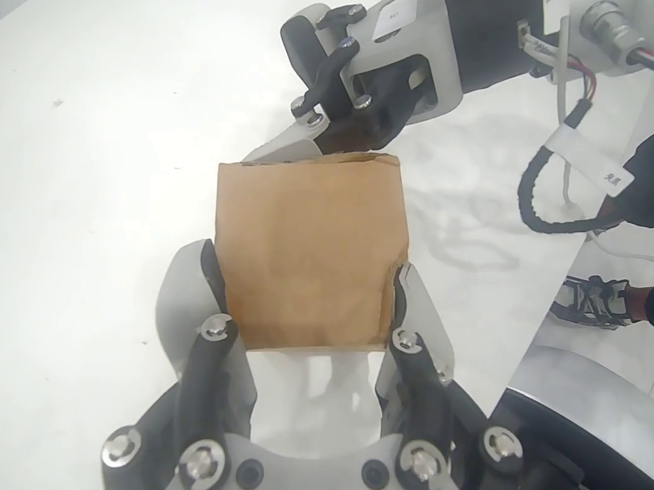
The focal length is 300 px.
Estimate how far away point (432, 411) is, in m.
0.070
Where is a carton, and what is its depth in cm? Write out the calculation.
Location: (310, 239)
Endpoints: (216, 251), (408, 251)
Span in the image = 408 - 216 = 192 px
Actual span ≈ 7.7 cm
Distance from the camera = focal length * actual span / span in the image = 300 * 7.7 / 192 = 12.0 cm
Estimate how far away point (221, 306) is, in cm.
10.0
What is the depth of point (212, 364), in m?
0.080
